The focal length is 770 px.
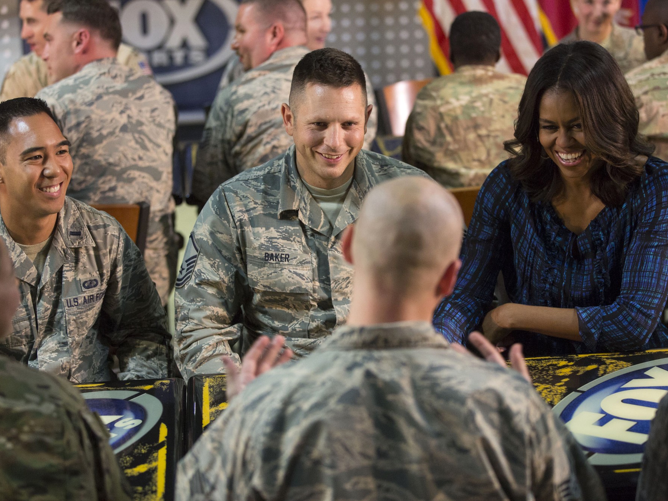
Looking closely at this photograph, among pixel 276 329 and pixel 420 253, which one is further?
pixel 276 329

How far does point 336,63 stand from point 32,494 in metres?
1.36

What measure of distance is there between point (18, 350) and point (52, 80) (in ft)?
6.52

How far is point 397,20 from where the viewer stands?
669 cm

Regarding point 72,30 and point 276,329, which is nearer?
point 276,329

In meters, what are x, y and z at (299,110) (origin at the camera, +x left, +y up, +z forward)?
(0.09, 0.38, 2.08)

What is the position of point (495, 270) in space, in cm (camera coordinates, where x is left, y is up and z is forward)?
(-44, -5, 209)

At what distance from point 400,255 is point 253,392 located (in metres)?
0.26

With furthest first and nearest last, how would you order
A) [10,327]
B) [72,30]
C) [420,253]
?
[72,30] → [10,327] → [420,253]

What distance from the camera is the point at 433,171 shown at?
347cm

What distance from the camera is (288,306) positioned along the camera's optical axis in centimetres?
201

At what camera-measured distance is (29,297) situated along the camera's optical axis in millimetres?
1958

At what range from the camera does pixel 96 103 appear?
3041 millimetres

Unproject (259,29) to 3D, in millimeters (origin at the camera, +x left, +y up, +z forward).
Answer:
(349, 1028, 3590)

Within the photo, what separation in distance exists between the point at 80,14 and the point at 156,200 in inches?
35.0

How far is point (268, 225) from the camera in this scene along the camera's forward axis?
202 cm

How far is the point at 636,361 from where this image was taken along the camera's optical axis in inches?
64.0

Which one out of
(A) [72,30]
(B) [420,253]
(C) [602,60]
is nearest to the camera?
(B) [420,253]

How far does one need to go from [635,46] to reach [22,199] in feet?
12.9

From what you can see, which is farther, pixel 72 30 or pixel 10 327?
pixel 72 30

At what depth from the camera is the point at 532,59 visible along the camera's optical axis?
5.86 m

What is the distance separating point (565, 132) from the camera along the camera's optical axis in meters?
1.90

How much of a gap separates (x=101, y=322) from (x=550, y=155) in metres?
1.27
